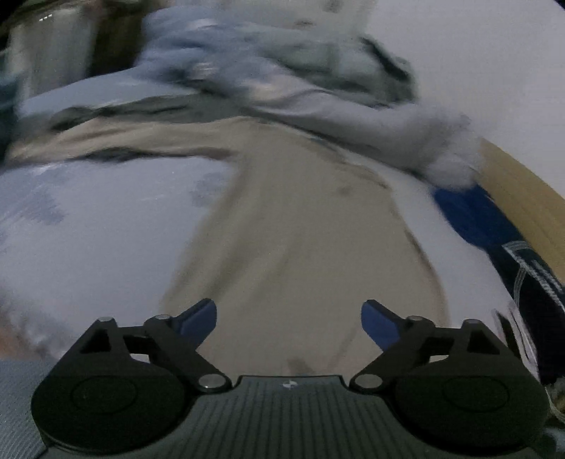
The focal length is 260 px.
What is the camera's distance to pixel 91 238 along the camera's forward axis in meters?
0.197

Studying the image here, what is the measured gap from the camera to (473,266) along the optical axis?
587 millimetres

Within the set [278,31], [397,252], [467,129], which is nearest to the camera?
[397,252]

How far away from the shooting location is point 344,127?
2.386 feet

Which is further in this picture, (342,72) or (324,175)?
(342,72)

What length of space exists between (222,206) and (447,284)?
1.376 feet

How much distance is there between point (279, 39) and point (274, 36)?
21 millimetres

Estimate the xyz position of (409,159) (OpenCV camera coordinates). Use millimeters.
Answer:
(445, -302, 881)

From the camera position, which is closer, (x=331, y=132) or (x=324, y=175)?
(x=324, y=175)

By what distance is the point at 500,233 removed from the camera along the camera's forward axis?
0.769 m

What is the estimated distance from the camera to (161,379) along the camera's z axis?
0.052m

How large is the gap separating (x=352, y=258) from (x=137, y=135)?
0.355m

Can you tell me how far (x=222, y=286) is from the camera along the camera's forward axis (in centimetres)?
22.7

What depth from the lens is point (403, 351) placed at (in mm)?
69

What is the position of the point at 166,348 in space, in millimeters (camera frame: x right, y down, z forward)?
(-39, 34, 71)

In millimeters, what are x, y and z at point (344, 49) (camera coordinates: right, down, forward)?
(180, -642, 701)

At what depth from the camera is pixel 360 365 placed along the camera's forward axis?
221mm

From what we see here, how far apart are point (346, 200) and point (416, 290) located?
0.201 meters

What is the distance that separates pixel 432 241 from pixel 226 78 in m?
0.713

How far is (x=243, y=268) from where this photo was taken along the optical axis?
0.252 m

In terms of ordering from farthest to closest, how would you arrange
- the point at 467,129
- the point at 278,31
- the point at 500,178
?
1. the point at 500,178
2. the point at 467,129
3. the point at 278,31

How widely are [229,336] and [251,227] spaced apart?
0.451ft

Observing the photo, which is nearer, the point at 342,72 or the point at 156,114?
the point at 156,114
